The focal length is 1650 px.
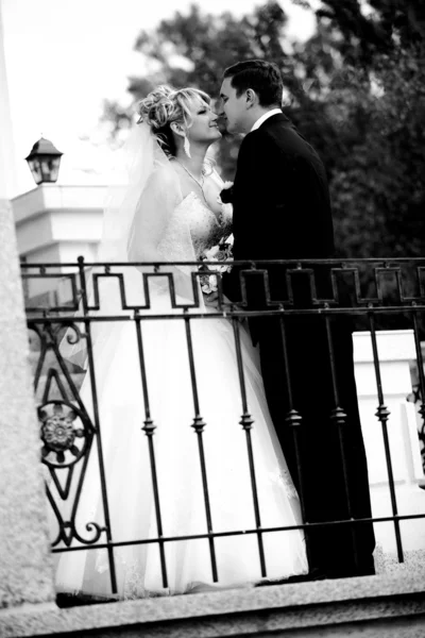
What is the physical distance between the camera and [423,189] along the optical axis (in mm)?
31926

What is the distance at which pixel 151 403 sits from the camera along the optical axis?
7.21m

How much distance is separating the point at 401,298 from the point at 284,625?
1.56 m

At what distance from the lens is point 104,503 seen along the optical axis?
5.75 metres

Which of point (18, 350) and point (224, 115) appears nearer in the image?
point (18, 350)

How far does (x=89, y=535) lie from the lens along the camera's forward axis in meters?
6.99

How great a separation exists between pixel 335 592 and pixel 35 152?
6.98 m

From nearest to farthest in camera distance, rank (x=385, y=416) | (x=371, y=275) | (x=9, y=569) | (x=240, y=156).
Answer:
(x=9, y=569)
(x=385, y=416)
(x=240, y=156)
(x=371, y=275)

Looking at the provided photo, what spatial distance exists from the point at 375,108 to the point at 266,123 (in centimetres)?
2477

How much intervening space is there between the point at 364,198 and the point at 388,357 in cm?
2361

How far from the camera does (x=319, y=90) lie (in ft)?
124

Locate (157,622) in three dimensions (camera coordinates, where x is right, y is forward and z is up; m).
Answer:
(-0.18, 5.32, -0.98)

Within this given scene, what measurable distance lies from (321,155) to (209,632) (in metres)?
31.1

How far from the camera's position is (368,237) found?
32.2 meters

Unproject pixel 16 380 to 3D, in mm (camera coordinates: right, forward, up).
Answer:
(-628, 5289, -196)

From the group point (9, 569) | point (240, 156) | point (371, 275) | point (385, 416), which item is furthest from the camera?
point (371, 275)

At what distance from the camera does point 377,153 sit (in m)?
32.9

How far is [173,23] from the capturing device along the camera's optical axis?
43.0 metres

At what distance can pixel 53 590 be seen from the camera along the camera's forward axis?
5.23 meters

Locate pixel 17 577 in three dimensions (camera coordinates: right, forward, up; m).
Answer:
(-0.61, 5.14, -0.81)

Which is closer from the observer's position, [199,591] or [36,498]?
[36,498]

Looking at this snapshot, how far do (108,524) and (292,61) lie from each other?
33.8 meters

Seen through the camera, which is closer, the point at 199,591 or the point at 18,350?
the point at 18,350
